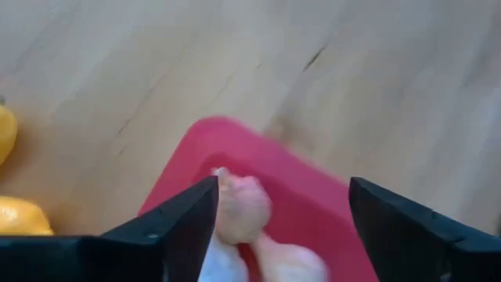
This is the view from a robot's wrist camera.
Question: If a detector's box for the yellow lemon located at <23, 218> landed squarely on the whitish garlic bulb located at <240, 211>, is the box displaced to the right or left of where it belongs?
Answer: right

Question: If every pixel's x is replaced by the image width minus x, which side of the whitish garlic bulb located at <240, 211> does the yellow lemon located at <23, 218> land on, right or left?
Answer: right

